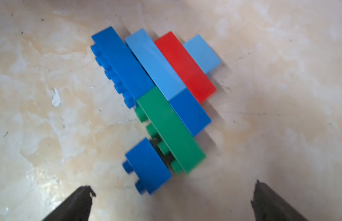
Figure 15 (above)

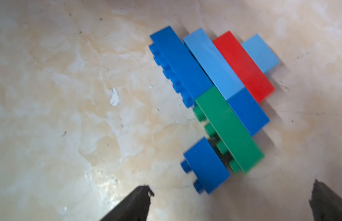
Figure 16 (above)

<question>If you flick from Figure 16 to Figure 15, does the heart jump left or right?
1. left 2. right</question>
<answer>1</answer>
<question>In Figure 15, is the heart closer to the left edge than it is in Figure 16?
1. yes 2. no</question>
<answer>1</answer>
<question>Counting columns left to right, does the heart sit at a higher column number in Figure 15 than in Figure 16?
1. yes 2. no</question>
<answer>2</answer>
